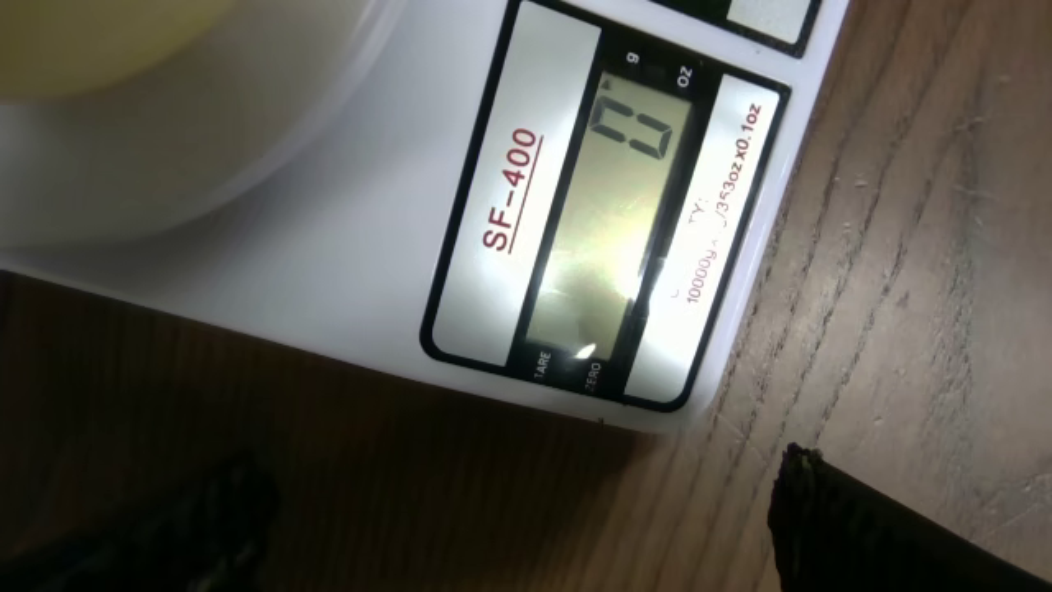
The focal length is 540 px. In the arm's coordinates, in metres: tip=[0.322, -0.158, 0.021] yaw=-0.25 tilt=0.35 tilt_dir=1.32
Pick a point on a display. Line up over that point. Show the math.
Display: pixel (632, 231)
Where the gripper would land: (525, 425)
Error right in the image ≈ 0.019 m
Error up in the image ≈ 0.046 m
Image right, in the arm's axes = (cos(yaw), sin(yaw)) = (cos(-0.25), sin(-0.25)) = (0.969, -0.247)
Image up, in the arm's axes = (-sin(yaw), cos(yaw)) = (0.247, 0.969)
Move = error right · image right + error up · image up = 0.019 · (0.969, -0.247) + 0.046 · (0.247, 0.969) = (0.030, 0.040) m
Goal = tip + move = (0.322, -0.158) + (0.030, 0.040) = (0.352, -0.118) m
Length of the move = √(0.030² + 0.040²) = 0.050 m
Already lined up (within 0.02 m)? 0.050 ≥ 0.02, so no
